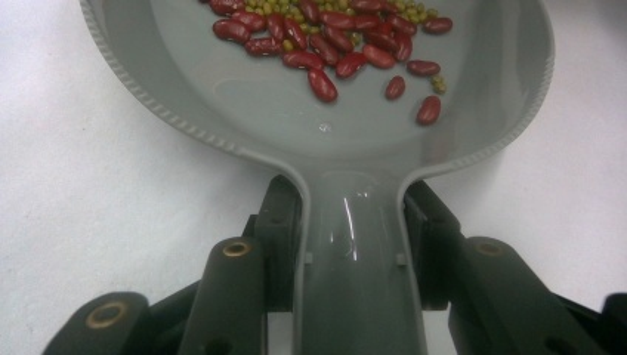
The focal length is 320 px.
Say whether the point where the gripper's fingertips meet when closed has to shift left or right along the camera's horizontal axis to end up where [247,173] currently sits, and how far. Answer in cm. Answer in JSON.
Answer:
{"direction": "left", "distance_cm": 3.0}

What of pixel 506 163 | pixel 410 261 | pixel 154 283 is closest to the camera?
pixel 410 261

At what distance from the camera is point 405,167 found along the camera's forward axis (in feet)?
0.320

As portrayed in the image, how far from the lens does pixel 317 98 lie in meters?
0.122

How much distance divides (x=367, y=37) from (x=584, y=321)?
12.5 centimetres

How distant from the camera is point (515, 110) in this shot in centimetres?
11.3

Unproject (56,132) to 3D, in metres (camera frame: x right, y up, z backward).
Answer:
(-0.090, 0.016, -0.111)

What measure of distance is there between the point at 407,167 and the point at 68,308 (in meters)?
0.108

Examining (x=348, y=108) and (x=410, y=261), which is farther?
(x=348, y=108)

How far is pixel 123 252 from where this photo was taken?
0.101 m

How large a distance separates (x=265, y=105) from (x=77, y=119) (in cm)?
6.8

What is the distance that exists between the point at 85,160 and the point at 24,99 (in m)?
0.034

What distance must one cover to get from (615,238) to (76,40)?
233 mm

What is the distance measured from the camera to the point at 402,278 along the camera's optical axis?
0.242ft

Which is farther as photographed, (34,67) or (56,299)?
(34,67)

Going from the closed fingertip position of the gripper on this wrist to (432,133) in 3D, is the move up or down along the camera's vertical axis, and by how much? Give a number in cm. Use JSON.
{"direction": "up", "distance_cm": 2.3}

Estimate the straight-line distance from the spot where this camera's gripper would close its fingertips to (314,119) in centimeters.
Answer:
2.9

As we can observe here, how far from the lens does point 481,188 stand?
0.131 m

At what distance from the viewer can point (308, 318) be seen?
0.236 feet

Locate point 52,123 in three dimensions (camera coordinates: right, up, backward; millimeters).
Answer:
(-92, 19, -112)

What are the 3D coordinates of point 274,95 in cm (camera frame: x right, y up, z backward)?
(-1.4, 3.0, -11.9)

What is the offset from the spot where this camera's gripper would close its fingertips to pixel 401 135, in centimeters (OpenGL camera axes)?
(2.2, 2.2, -0.6)

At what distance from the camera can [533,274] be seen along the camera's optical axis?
0.199 ft

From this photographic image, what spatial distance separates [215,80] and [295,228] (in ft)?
0.225

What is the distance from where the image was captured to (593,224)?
143 millimetres

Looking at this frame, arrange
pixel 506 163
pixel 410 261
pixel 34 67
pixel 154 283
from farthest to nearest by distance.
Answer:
pixel 506 163 > pixel 34 67 > pixel 154 283 > pixel 410 261

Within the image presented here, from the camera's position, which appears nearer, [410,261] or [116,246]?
[410,261]
